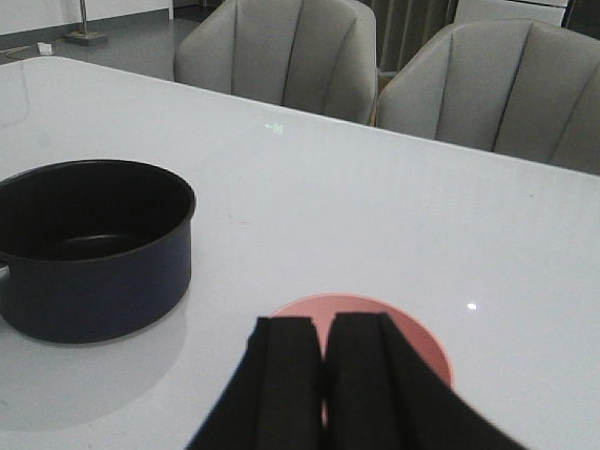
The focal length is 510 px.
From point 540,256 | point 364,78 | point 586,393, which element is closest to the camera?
point 586,393

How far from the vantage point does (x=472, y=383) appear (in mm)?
410

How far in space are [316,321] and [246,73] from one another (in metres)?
0.932

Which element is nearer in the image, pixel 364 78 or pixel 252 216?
pixel 252 216

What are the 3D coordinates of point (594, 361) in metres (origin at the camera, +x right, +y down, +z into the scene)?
(0.254, 0.117, 0.442)

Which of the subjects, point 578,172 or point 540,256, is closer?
point 540,256

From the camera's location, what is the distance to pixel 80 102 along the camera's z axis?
2.888ft

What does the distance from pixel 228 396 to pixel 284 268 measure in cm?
43.3

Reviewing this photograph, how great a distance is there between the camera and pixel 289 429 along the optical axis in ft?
0.272

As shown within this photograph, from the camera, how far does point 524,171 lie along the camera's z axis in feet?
2.510

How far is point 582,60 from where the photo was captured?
0.966 meters

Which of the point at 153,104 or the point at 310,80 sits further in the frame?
the point at 310,80

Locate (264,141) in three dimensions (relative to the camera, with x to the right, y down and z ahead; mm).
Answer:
(-56, -130, 800)

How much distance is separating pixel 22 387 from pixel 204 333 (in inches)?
5.21

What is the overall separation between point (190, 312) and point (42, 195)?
174mm

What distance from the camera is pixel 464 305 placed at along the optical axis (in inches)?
19.39

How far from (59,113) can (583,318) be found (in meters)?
0.787

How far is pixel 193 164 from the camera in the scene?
28.15 inches

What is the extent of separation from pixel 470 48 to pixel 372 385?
1.087 m

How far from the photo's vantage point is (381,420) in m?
0.086

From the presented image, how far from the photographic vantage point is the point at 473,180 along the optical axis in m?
0.729

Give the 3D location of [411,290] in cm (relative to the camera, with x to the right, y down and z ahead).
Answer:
(11.0, 6.5, 50.6)

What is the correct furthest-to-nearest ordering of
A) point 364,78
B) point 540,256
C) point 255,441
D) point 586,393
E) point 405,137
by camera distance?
point 364,78 > point 405,137 > point 540,256 > point 586,393 > point 255,441
